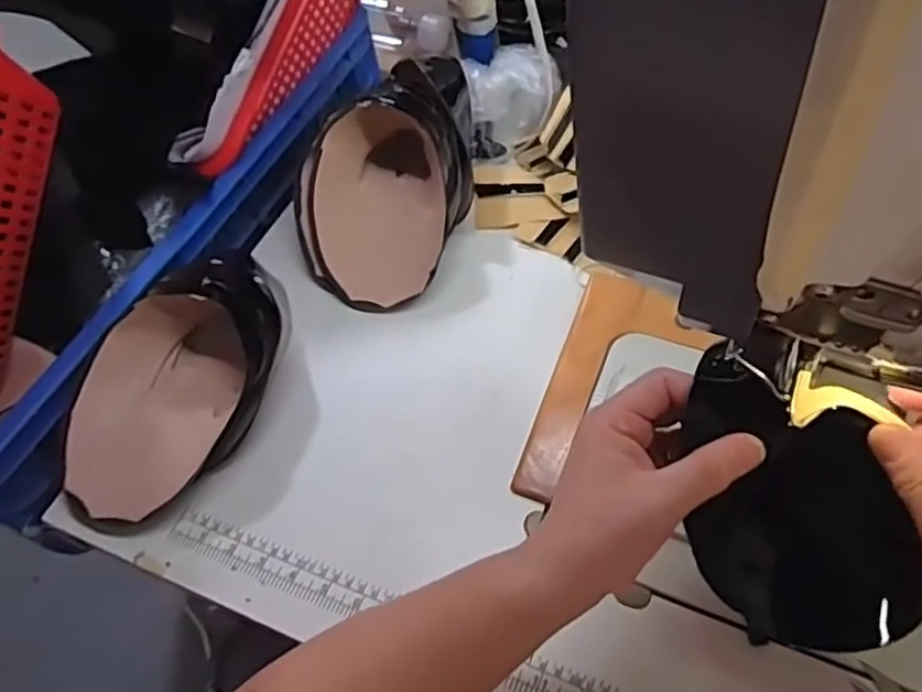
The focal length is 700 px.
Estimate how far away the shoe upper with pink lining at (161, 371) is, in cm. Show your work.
Edges: (238, 251), (102, 523)
Physical size ~ 23.5 cm
Apparent size = sqrt((238 - 102)**2 + (523 - 251)**2) = 304 px
Distance = focal length * physical size / apparent size = 700 * 23.5 / 304 = 54.1 cm
